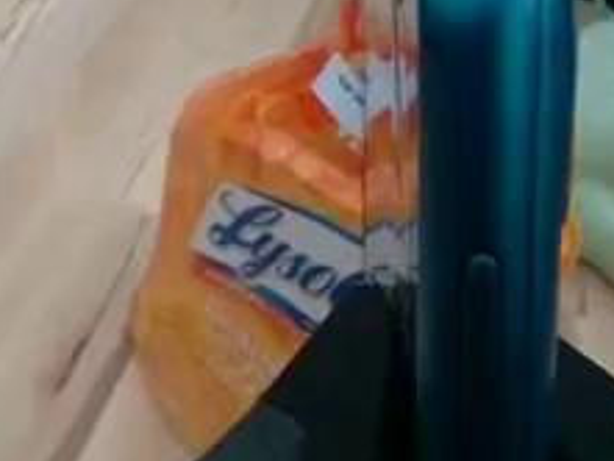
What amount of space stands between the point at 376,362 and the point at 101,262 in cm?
29.3

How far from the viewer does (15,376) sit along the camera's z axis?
0.320 m

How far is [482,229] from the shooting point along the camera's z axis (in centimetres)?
6.2

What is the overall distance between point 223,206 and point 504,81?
16.3cm

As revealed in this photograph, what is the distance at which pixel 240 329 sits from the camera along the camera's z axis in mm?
232

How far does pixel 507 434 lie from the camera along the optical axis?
6.5cm

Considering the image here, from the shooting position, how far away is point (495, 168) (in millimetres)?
61

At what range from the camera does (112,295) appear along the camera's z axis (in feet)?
1.159

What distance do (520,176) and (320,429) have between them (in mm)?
25

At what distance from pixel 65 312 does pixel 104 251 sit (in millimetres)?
33

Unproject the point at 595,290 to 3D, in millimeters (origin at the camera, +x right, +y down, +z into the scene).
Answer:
(137, 28, 422)

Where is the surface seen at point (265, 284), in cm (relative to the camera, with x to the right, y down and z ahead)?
(-1.0, 1.3, 22.2)

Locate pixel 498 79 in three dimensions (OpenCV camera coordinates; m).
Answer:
(0.013, -0.010, 0.060)

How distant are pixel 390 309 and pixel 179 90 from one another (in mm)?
361

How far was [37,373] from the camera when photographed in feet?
1.060

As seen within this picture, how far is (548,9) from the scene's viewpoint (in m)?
0.060

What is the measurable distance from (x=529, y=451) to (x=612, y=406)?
0.45 inches

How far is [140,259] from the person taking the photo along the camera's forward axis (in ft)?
1.205
